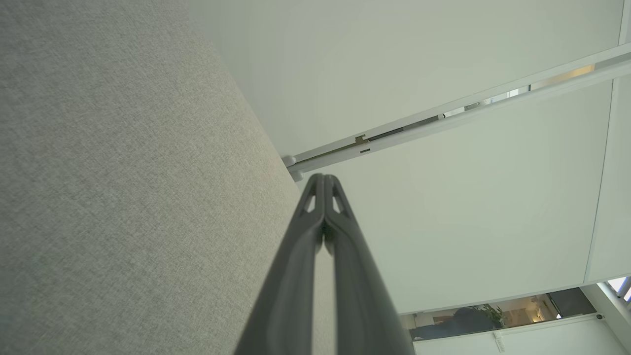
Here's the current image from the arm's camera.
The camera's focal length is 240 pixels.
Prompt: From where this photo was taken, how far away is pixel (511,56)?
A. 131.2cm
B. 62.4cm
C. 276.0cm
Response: B.

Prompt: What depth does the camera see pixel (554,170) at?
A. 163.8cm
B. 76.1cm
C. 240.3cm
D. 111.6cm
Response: B.

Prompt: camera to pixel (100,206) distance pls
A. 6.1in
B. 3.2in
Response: A.

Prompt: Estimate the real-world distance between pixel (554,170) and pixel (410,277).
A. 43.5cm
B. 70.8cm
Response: B.

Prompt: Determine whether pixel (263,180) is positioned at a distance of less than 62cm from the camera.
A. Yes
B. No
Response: A.

